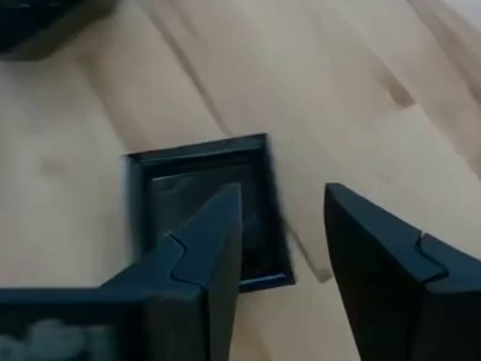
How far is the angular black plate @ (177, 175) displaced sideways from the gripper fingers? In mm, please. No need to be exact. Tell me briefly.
My estimate is 44 millimeters left.
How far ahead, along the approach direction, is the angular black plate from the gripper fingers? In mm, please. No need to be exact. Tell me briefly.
64 millimeters in the pointing direction.
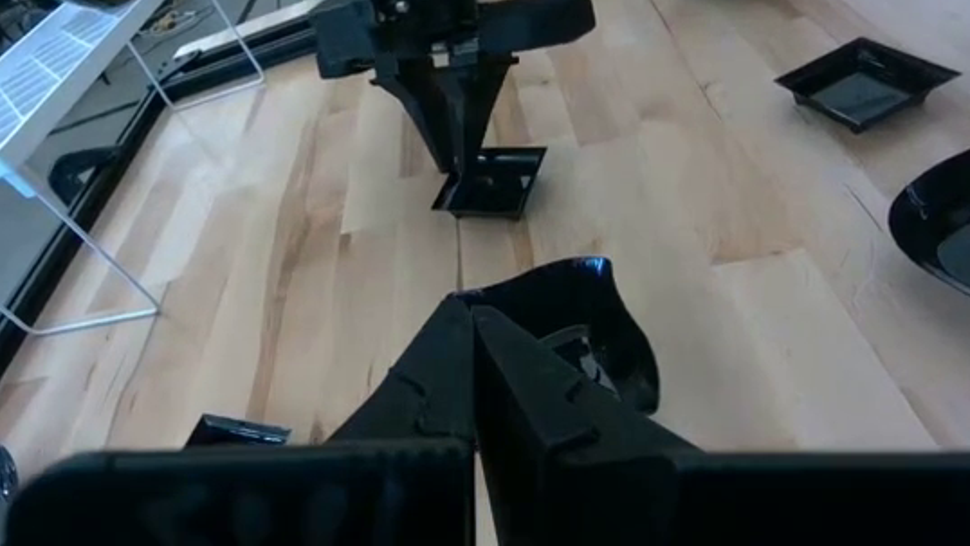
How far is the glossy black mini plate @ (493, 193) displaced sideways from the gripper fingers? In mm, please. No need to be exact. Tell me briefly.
My estimate is 34 millimeters right.
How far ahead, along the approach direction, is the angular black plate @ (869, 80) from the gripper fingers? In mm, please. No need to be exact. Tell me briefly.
262 millimeters in the pointing direction.
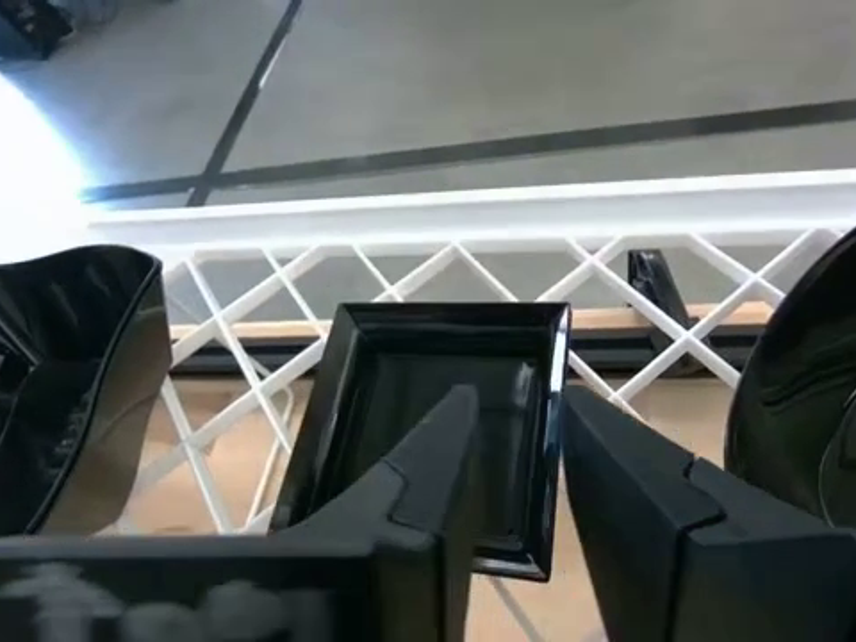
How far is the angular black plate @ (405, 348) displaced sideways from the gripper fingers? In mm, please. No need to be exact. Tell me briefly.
My estimate is 30 millimeters left.
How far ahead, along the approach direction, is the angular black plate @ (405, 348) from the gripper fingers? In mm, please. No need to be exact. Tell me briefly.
50 millimeters in the pointing direction.
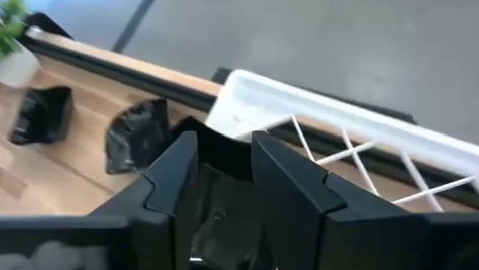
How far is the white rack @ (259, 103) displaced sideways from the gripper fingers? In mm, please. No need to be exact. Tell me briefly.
My estimate is 31 millimeters right.
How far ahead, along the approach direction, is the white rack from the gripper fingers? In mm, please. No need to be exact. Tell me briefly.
119 millimeters in the pointing direction.
